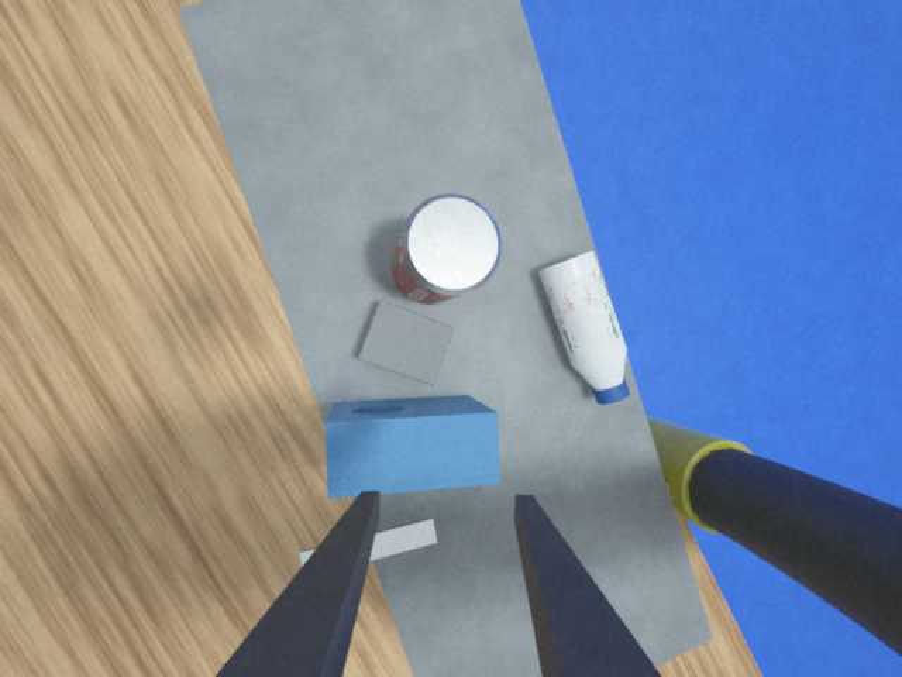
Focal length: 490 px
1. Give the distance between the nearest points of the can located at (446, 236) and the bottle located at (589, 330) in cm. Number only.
6.2
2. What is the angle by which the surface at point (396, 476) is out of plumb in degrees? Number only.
90
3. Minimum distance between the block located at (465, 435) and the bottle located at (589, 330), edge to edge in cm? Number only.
9.4
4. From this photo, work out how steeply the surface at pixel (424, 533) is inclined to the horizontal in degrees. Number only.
0
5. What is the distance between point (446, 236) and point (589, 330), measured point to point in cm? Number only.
16.6
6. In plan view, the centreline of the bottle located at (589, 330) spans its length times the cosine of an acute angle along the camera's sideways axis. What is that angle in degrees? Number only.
69
